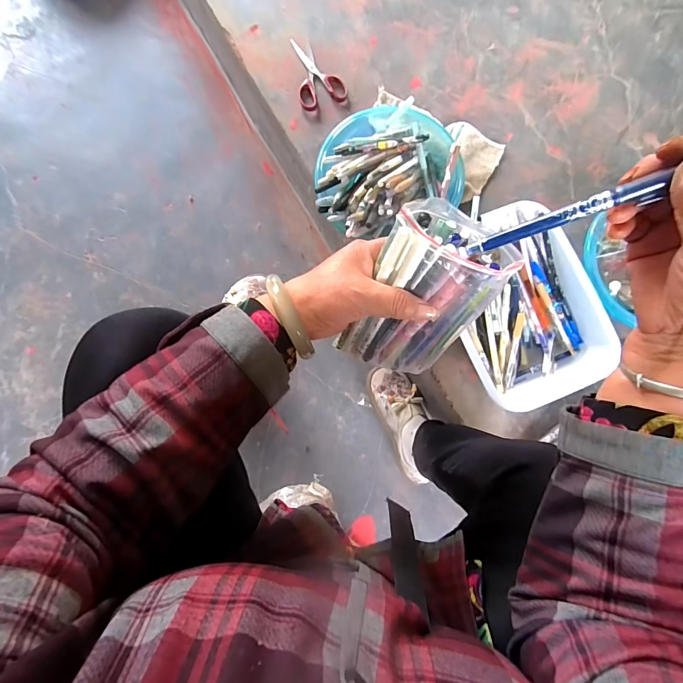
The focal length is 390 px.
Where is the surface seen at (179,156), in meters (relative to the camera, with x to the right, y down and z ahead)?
(-0.356, -0.406, 0.850)

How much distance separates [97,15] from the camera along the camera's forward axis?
908 mm

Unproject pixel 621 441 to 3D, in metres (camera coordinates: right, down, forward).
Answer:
(0.184, 0.066, 0.255)

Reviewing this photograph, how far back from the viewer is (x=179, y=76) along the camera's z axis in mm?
890

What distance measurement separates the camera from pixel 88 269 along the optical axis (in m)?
0.80

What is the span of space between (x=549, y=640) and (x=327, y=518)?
21.1cm

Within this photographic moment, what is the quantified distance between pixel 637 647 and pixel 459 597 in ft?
0.55

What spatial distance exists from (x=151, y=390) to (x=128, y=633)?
0.14 meters

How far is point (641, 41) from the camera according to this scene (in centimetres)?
74.9

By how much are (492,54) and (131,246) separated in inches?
31.74

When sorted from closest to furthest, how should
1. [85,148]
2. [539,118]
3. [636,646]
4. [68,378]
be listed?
1. [636,646]
2. [68,378]
3. [539,118]
4. [85,148]

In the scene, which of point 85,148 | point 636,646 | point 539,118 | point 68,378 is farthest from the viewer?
point 85,148

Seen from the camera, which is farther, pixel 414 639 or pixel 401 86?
pixel 401 86

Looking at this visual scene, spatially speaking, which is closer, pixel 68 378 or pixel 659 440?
pixel 659 440

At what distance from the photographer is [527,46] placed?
735mm

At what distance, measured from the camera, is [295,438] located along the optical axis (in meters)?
0.78

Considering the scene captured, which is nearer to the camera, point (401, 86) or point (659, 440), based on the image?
point (659, 440)

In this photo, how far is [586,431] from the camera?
27.6 centimetres

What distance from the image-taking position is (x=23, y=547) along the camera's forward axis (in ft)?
0.66

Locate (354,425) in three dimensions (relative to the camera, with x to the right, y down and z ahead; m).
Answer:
(0.027, 0.170, 0.788)

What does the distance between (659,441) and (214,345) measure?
11.73 inches

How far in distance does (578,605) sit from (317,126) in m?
0.73

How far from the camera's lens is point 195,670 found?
18.4 centimetres
